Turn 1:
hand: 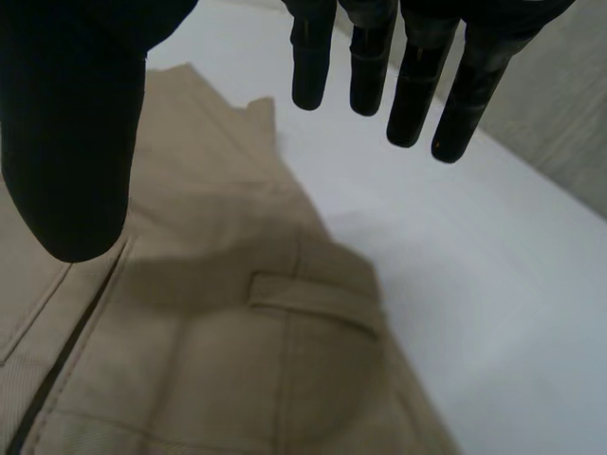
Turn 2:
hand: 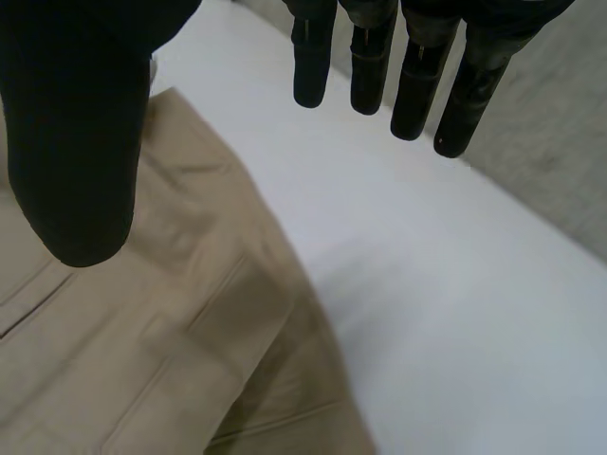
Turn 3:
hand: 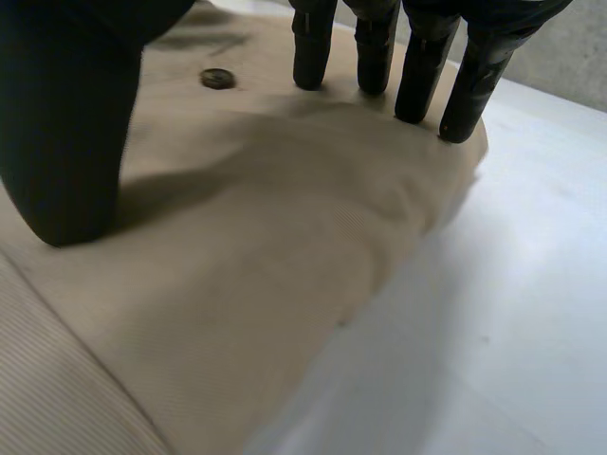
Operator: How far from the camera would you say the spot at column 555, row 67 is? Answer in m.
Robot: ~0.512m
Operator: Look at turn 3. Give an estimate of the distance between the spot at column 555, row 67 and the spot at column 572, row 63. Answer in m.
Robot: ~0.018m
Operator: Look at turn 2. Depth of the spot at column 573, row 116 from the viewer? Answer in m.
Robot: ~0.515m
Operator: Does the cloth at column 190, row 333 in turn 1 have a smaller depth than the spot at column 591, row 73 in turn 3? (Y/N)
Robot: Y
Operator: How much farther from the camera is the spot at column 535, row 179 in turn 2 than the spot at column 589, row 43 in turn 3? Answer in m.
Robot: 0.090m
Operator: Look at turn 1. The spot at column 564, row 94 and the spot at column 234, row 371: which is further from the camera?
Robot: the spot at column 564, row 94
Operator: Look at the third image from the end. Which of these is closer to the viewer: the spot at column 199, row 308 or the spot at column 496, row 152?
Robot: the spot at column 199, row 308
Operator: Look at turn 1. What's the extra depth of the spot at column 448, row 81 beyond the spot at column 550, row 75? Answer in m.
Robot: ~0.118m
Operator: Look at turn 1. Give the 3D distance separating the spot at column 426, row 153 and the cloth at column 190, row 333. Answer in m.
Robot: ~0.377m
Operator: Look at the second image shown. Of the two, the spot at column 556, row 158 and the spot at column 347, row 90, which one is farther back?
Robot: the spot at column 347, row 90
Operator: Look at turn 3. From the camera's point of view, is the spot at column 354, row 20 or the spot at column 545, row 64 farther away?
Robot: the spot at column 354, row 20
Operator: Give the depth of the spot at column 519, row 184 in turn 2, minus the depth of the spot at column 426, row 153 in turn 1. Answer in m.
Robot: 0.121m
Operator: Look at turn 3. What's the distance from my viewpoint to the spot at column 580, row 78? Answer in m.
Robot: ~0.499m
